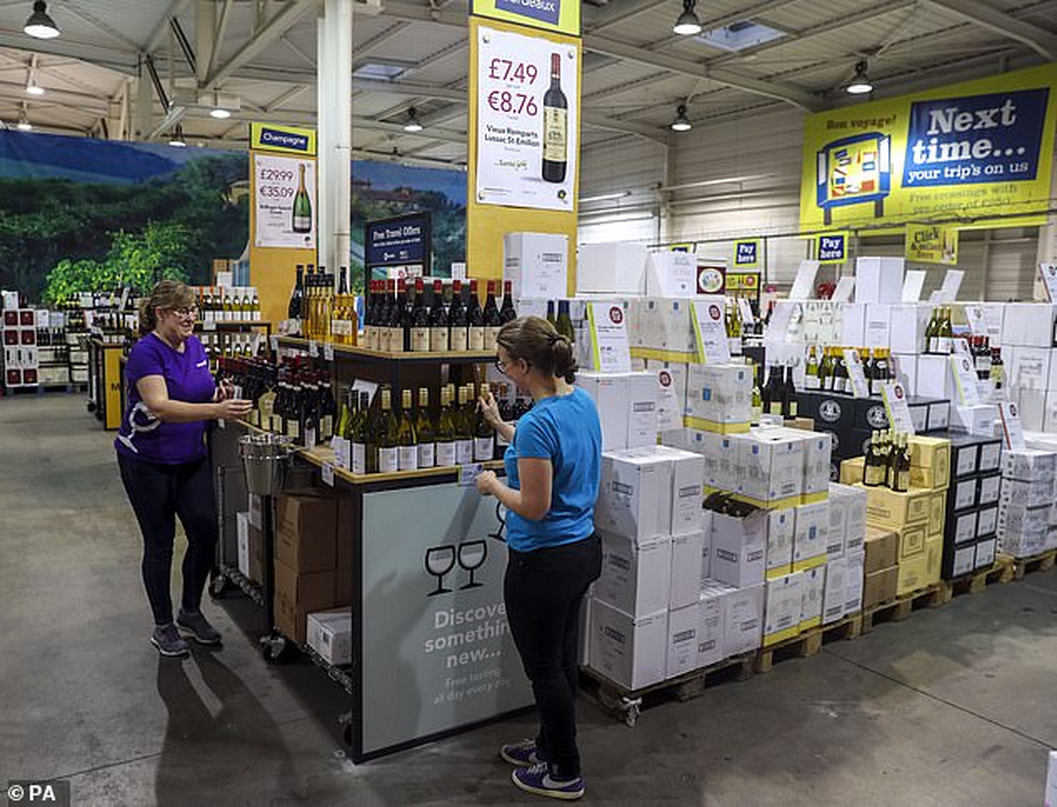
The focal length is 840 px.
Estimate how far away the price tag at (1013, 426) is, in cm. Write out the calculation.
Endpoints: (1007, 400), (1016, 451)
Actual span ~ 32.8 cm
Apparent span = sqrt((1016 - 1007)**2 + (451 - 400)**2) = 52 px
Depth = focal length * actual span / apparent span = 840 * 32.8 / 52 = 529.8 cm
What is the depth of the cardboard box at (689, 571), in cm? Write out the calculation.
Endpoints: (688, 533), (686, 606)
Actual span ~ 29.4 cm
Apparent span = sqrt((688 - 686)**2 + (606 - 533)**2) = 73 px
Depth = focal length * actual span / apparent span = 840 * 29.4 / 73 = 338.3 cm
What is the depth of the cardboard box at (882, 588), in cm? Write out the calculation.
Endpoints: (896, 567), (864, 609)
Actual span ~ 27.4 cm
Apparent span = sqrt((896 - 864)**2 + (609 - 567)**2) = 53 px
Depth = focal length * actual span / apparent span = 840 * 27.4 / 53 = 434.3 cm
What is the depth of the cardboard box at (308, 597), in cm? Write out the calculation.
Endpoints: (276, 562), (303, 641)
Actual span ~ 35.1 cm
Apparent span = sqrt((303 - 276)**2 + (641 - 562)**2) = 83 px
Depth = focal length * actual span / apparent span = 840 * 35.1 / 83 = 355.2 cm
